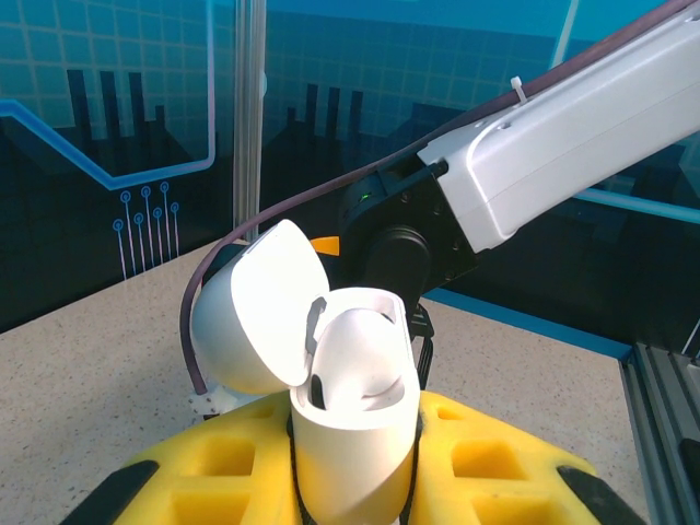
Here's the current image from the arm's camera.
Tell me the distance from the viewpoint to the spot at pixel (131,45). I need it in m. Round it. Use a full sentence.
The distance between the lens and the spot at pixel (131,45) is 0.57 m.
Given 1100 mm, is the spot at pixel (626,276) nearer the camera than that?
yes
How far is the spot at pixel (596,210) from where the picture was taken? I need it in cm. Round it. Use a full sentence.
From the viewpoint of this photo, the spot at pixel (596,210) is 62 cm away.
